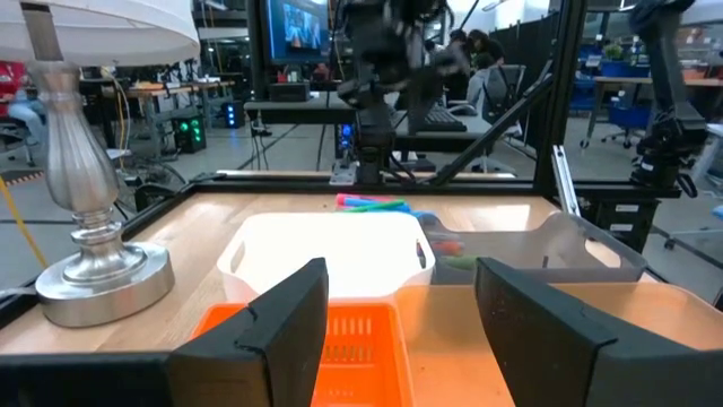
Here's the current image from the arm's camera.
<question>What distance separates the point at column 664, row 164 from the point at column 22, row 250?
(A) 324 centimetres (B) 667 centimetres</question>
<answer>A</answer>
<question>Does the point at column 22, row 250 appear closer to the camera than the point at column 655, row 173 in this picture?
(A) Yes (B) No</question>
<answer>B</answer>
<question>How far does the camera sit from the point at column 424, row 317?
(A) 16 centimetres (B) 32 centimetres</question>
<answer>B</answer>
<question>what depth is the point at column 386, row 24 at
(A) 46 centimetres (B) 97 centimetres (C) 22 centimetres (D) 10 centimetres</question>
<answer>A</answer>
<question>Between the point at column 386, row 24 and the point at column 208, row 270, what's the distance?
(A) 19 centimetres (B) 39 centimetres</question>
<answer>B</answer>
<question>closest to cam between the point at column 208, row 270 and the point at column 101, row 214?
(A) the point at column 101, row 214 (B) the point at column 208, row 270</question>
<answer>A</answer>
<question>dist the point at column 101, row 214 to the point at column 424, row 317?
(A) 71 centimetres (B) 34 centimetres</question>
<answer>B</answer>
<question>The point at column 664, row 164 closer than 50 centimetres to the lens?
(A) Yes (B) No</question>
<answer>B</answer>
